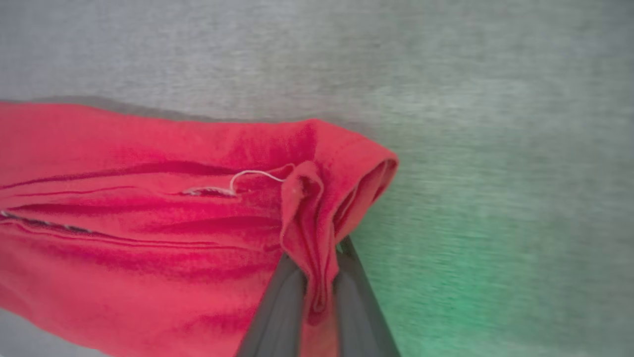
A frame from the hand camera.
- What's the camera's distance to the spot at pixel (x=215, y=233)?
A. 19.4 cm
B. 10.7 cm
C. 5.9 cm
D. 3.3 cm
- B
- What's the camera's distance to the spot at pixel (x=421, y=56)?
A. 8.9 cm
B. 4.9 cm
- A
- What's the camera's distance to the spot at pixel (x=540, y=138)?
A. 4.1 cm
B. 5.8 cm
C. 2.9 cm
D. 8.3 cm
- D
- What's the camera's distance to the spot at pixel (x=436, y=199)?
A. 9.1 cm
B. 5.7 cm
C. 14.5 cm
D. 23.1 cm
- A
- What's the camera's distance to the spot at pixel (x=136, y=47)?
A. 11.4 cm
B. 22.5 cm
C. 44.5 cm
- A
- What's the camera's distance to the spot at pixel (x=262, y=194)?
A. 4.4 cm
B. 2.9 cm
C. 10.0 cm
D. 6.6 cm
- C
